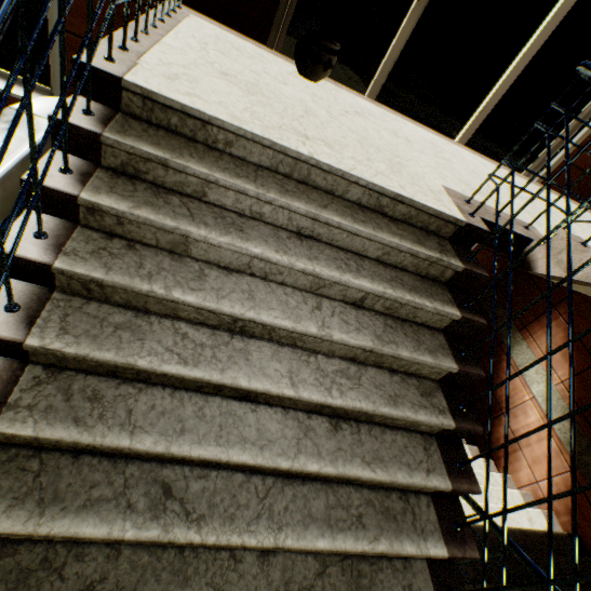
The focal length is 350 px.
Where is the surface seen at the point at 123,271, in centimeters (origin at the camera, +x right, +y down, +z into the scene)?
(-80, -11, 157)

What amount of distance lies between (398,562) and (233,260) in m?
1.91

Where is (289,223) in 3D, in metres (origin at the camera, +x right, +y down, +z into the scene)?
(-0.04, -0.43, 2.06)

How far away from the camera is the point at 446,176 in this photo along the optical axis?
310 centimetres

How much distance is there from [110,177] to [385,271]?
65.2 inches

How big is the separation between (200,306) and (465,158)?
3.71 metres

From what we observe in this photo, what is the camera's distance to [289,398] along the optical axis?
1.74m

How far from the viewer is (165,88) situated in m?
1.86

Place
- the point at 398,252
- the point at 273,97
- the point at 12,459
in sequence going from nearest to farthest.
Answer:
the point at 12,459 < the point at 398,252 < the point at 273,97

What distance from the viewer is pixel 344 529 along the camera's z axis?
1.74m

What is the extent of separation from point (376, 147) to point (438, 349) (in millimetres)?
1640

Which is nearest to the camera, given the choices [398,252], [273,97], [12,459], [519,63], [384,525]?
[12,459]

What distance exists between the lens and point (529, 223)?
298cm

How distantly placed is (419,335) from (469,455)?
4.53 m

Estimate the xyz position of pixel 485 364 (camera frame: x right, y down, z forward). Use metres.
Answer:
(3.25, 1.19, 6.09)

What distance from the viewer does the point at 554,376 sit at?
199 inches

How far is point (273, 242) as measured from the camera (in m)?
1.94

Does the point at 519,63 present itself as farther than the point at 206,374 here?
Yes

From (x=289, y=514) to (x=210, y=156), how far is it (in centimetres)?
193

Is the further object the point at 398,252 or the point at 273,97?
the point at 273,97

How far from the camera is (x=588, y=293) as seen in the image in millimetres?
3011

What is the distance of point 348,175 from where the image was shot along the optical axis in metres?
2.16

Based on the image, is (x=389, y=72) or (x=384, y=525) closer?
(x=384, y=525)
